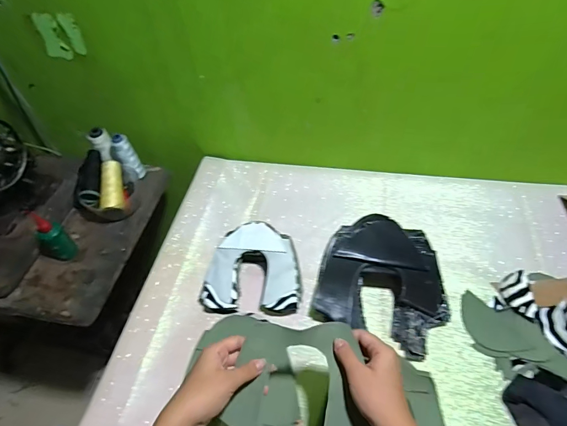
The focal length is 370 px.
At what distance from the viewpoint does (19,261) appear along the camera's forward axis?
0.71 metres

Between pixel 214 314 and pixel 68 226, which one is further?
pixel 68 226

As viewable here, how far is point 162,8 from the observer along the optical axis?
2.058ft

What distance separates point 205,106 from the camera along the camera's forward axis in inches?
30.24

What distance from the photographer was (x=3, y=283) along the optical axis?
0.68 m

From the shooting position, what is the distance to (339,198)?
2.478ft

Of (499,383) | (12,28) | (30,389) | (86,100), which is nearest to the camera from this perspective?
(499,383)

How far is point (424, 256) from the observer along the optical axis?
0.57m

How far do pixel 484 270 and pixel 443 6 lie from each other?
437mm

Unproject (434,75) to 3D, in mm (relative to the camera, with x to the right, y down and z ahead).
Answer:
(261, -237, 639)

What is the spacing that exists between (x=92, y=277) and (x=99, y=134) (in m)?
0.30

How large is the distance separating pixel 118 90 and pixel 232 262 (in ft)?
1.54

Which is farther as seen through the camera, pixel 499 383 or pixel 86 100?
pixel 86 100

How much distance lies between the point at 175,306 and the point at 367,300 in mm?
327

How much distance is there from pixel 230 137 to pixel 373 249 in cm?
40.7

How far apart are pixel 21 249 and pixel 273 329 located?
537 mm

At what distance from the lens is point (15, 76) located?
791mm

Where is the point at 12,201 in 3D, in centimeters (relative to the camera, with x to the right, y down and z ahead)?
(-57.5, -2.4, 78.8)

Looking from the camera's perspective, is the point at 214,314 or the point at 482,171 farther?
the point at 482,171

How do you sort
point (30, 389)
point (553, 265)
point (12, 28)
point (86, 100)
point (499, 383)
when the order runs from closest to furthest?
1. point (499, 383)
2. point (553, 265)
3. point (12, 28)
4. point (86, 100)
5. point (30, 389)

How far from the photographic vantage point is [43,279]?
0.69m

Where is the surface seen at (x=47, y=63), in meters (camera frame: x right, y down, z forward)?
(-0.492, -0.311, 0.772)

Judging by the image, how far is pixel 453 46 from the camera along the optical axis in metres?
0.61
